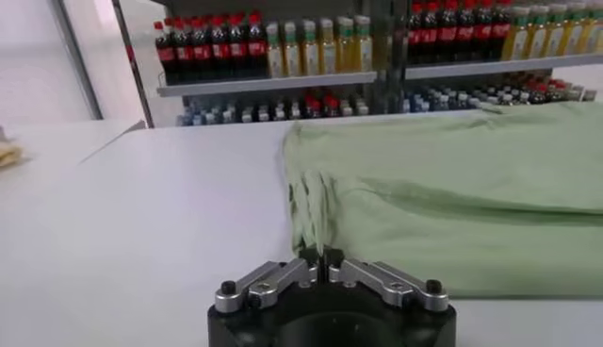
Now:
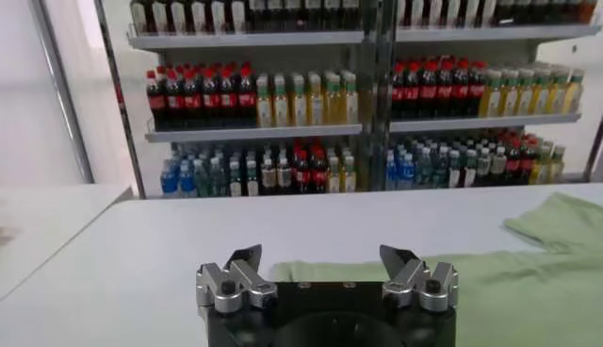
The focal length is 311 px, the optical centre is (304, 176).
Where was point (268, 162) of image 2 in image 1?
[280, 115]
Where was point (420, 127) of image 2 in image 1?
[438, 73]
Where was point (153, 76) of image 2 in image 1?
[160, 27]
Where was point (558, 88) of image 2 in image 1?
[593, 23]
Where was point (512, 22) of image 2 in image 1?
out of view
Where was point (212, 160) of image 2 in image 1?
[224, 114]
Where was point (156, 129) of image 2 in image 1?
[167, 83]
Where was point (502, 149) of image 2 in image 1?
[526, 95]
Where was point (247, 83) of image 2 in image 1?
[256, 31]
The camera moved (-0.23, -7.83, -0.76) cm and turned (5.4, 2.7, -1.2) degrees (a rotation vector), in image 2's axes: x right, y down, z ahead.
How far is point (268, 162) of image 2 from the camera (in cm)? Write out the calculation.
Same point in image 1: (280, 115)
Lens distortion: small
Without the rotation = (280, 115) rotated by (-5.4, -2.7, 1.2) degrees = (267, 144)
Parallax in y = 144 - 162 = -18 px
Pixels from centre = 144 - 176 = -32 px
Depth = (focal length * move down - pixels from centre * move ahead) / parallax = (311 * (-7.83) - (-32) * (-0.76)) / (-18) = (-2435.13 - 24.32) / (-18) = -2459.45 / (-18) = 136.6 cm
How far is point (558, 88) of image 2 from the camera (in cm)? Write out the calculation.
Same point in image 1: (593, 23)
Lens distortion: small
Without the rotation = (593, 23) rotated by (-5.4, -2.7, 1.2) degrees = (559, 69)
Parallax in y = 69 - 88 = -19 px
Pixels from centre = 69 - 176 = -107 px
Depth = (focal length * move down - pixels from centre * move ahead) / parallax = (311 * (-7.83) - (-107) * (-0.76)) / (-19) = (-2435.13 - 81.32) / (-19) = -2516.45 / (-19) = 132.4 cm
